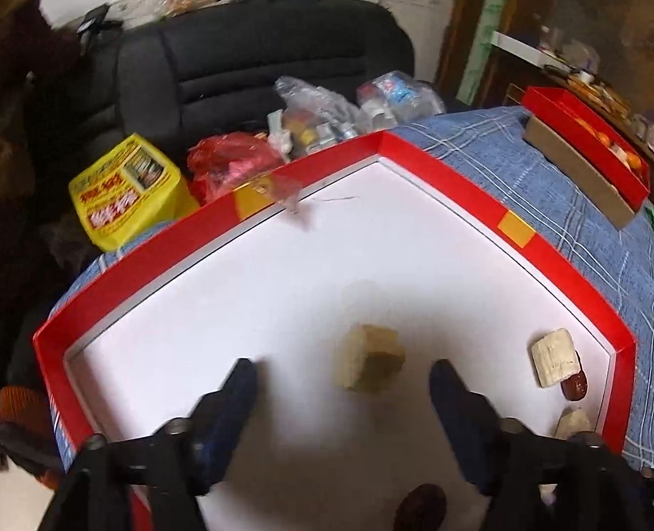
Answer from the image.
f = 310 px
Seen from the camera, the spot at pixel (230, 258) lies at a depth of 0.156m.
Of the tan block at (369, 356) and the blue checked cloth at (576, 219), nearest the camera position is the tan block.
Going straight from the blue checked cloth at (576, 219) to the dark date at (419, 517) covers 0.322m.
The dark date at (419, 517) sits 0.079m from the camera.
Comparing how far the spot at pixel (554, 215) and the spot at pixel (501, 357) are from the camera, the farther is the spot at pixel (554, 215).
The spot at pixel (173, 86) sits 0.688m from the camera.
The direct distance between the spot at pixel (173, 86) and the tan block at (369, 356) works out to 0.922m.
The spot at pixel (406, 291) lies at a distance from the spot at pixel (501, 357) of about 0.065m.
